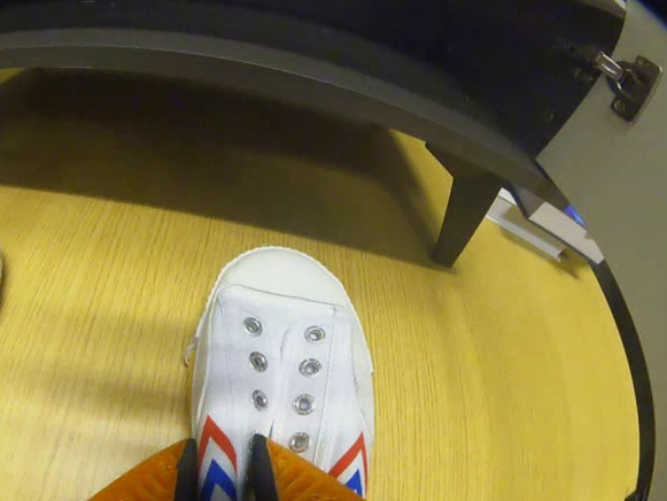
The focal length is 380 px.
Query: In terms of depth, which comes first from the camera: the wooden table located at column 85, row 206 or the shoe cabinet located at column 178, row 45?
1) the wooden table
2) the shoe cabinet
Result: 2) the shoe cabinet
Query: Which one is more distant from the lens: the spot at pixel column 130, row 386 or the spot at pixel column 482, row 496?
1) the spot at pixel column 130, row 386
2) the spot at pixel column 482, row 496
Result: 2) the spot at pixel column 482, row 496
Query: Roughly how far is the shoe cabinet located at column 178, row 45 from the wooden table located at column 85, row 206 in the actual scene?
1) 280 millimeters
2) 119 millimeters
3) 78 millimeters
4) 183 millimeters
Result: 2) 119 millimeters
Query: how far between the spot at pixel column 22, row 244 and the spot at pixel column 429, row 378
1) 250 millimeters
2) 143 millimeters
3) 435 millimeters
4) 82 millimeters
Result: 1) 250 millimeters
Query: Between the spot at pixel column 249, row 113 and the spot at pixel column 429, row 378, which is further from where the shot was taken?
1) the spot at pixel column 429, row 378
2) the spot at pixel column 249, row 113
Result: 2) the spot at pixel column 249, row 113
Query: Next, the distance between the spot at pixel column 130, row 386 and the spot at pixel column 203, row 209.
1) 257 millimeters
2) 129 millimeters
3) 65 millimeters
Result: 2) 129 millimeters
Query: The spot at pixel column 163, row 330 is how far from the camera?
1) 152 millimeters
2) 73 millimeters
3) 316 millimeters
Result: 1) 152 millimeters
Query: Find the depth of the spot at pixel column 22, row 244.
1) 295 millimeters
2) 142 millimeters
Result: 2) 142 millimeters
